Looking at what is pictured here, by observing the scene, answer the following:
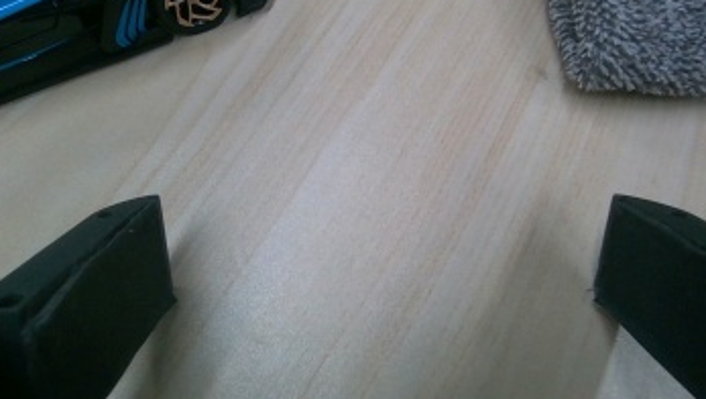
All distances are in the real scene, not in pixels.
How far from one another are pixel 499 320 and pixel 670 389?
0.03 meters

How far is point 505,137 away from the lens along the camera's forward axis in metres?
0.12

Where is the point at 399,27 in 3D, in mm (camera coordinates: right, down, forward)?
(14, -52, 133)

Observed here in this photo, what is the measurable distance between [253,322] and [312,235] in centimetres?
2.3

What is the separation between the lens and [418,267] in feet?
0.33

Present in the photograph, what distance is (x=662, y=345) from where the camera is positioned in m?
0.07

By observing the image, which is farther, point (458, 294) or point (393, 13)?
point (393, 13)

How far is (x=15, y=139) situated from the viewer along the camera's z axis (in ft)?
0.37

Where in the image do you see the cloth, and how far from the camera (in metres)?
(658, 9), 0.136 metres

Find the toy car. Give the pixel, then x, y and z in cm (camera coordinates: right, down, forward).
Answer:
(60, 9), at (-7.4, -4.8, 10.6)

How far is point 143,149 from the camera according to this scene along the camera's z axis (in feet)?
0.37

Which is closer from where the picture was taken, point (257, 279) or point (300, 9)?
point (257, 279)

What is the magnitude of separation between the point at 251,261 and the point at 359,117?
0.155 ft

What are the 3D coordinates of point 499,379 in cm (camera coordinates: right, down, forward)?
(3.0, 3.7, 9.2)

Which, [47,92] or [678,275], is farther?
[47,92]

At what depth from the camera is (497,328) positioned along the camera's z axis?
96 mm

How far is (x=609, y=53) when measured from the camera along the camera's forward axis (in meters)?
0.13

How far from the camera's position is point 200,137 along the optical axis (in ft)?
0.37
